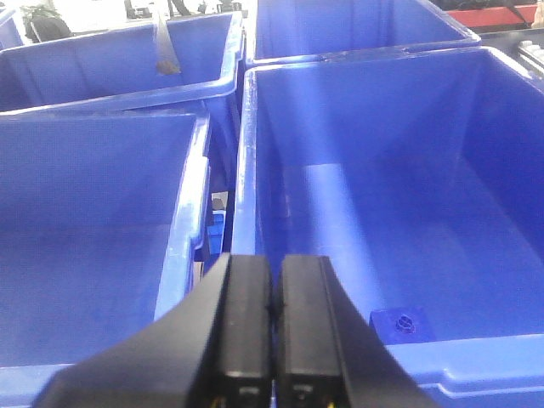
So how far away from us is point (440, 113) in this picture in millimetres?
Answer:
631
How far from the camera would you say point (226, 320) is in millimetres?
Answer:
92
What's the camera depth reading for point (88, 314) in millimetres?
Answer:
471
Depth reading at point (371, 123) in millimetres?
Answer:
641
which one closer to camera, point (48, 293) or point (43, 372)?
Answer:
point (43, 372)
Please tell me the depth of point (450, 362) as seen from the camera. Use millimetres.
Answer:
218
